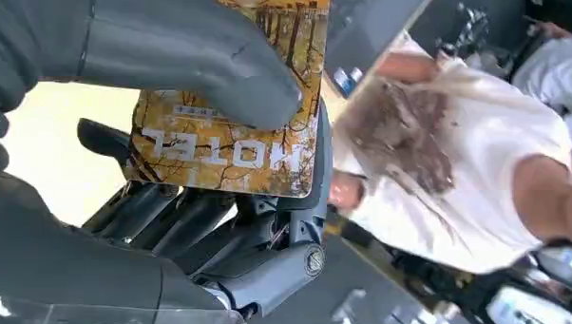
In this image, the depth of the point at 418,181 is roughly 0.85 m.
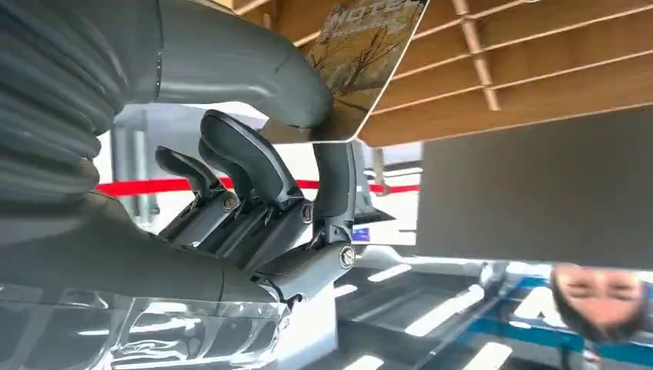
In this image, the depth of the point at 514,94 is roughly 0.22 m.
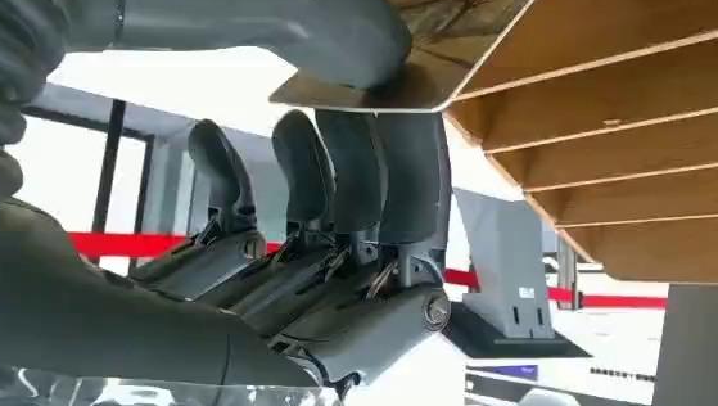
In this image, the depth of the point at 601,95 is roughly 0.17 m.
